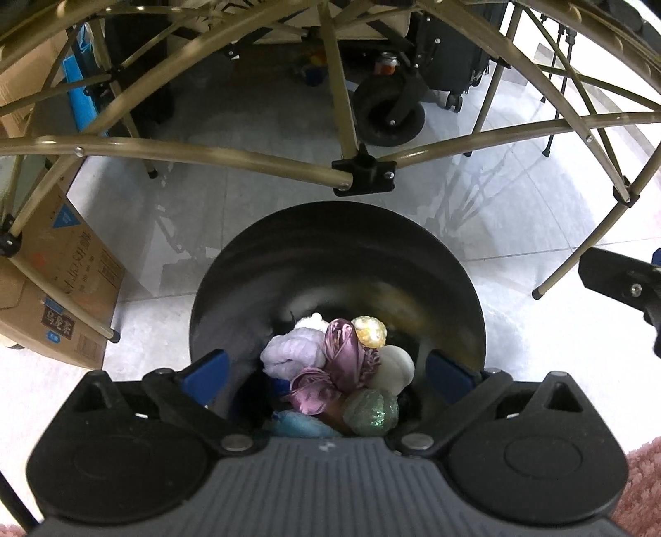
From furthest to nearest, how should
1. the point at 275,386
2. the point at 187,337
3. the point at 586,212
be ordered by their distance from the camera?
1. the point at 586,212
2. the point at 187,337
3. the point at 275,386

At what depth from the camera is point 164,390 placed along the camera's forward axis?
3.00 inches

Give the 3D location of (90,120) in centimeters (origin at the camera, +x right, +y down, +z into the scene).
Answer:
(-72.0, -47.2, 62.9)

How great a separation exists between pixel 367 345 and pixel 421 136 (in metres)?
0.642

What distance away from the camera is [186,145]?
175 mm

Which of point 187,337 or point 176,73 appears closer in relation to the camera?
point 176,73

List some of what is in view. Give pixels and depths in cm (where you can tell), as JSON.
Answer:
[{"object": "cardboard box", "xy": [81, 281], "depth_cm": 39.3}, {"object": "black bin", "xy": [330, 264]}, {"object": "trash", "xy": [334, 367], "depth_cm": 33.7}]

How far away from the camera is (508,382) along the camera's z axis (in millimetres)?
80

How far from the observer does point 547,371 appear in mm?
462

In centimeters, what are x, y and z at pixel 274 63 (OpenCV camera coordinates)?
(-20.8, -81.7, 96.6)

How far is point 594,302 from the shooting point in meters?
0.534

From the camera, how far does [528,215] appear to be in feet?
2.122

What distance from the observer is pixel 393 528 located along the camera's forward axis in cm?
3.6

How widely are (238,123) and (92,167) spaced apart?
484 millimetres

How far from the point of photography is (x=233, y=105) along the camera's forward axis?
0.820 metres

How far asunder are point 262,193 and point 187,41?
0.410m

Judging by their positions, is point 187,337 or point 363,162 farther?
point 187,337

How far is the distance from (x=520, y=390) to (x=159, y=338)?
542mm
